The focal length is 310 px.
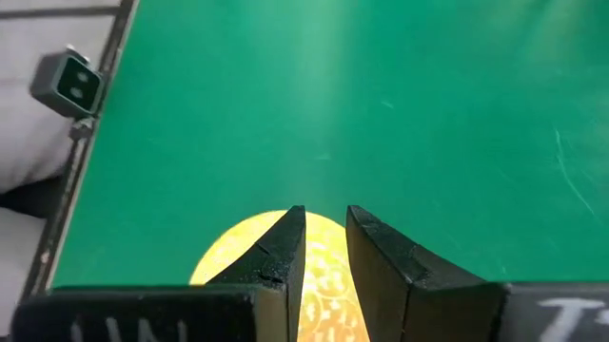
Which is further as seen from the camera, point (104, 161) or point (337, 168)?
point (104, 161)

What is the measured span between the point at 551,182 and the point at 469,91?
0.323ft

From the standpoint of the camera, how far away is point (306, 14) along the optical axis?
0.33 metres

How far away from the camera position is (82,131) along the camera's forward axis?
1.007ft

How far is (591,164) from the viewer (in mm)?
240

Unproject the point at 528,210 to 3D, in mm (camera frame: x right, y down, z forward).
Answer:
(171, 29, 234)

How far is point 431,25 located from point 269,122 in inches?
7.37

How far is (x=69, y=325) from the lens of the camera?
0.03 m

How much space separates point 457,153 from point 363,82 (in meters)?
0.10

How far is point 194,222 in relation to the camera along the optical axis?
261 mm

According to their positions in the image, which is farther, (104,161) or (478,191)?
(104,161)

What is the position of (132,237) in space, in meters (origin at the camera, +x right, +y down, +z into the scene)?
(-0.146, 0.056, 0.262)

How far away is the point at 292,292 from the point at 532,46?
1.103 ft

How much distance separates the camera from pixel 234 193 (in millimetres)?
266

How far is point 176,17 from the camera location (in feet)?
1.15

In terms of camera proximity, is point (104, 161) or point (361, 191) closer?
point (361, 191)

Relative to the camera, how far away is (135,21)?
0.36m

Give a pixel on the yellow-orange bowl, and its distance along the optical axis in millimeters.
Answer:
[225, 254], 185 millimeters
